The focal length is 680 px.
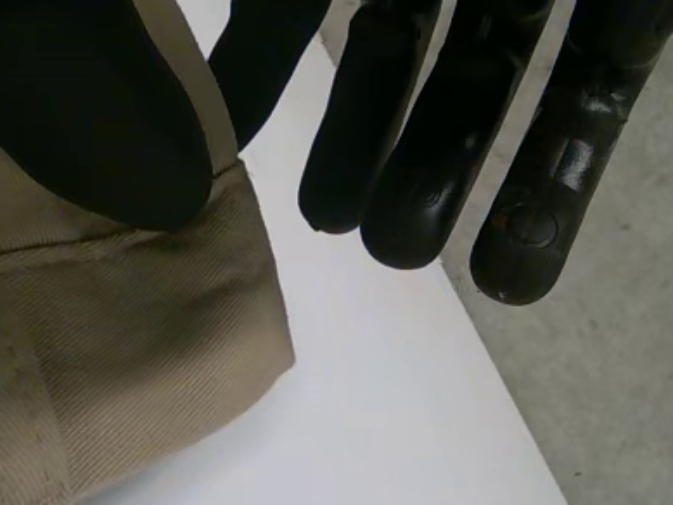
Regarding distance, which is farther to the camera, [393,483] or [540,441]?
[540,441]

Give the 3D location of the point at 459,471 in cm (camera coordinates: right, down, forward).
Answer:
(7.1, 12.7, 39.3)

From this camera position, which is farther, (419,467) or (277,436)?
(419,467)

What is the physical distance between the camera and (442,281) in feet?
1.824

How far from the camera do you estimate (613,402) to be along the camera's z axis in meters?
0.542

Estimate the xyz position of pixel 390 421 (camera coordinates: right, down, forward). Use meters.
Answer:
(0.028, 0.087, 0.351)

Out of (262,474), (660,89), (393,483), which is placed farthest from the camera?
(660,89)

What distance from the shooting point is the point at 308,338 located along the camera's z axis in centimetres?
32.1

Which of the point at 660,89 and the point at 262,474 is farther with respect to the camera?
the point at 660,89

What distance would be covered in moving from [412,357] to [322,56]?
302mm

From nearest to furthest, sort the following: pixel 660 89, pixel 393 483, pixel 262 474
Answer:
pixel 262 474 < pixel 393 483 < pixel 660 89

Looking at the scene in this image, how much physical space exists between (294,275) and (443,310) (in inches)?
8.13

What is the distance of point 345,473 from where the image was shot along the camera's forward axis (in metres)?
0.283

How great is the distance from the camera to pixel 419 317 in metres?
0.470

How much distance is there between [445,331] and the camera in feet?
1.648

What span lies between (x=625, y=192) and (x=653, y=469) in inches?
8.53

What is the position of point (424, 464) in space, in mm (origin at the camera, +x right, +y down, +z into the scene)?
(46, 112, 357)

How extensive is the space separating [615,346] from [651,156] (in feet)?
0.485

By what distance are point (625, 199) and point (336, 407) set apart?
1.090 feet

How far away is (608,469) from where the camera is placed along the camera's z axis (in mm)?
545

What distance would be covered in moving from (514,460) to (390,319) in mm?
159

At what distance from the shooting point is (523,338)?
0.567 meters

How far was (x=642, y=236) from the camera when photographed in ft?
1.733
